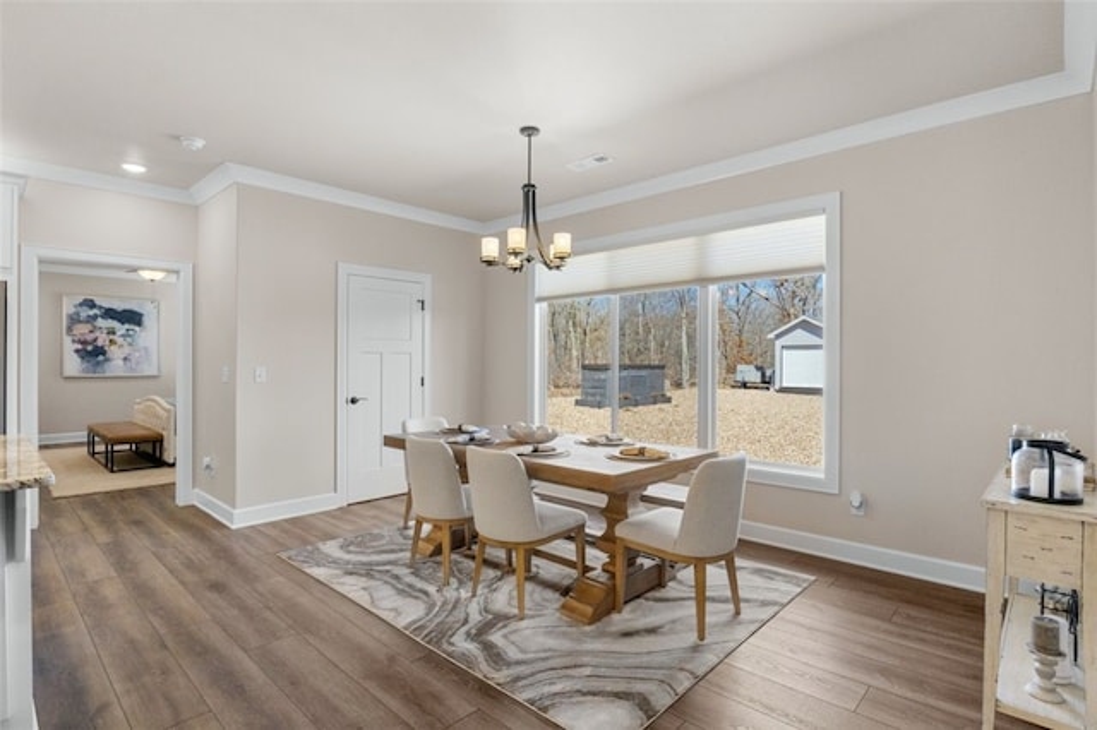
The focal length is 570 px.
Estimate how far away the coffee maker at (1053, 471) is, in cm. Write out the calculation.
Edges: (1009, 471), (1085, 471)
True span: about 24.0 cm
Span in the image = 1085 - 1009 = 76 px
Depth = focal length * true span / span in the image = 570 * 24.0 / 76 = 180.0 cm
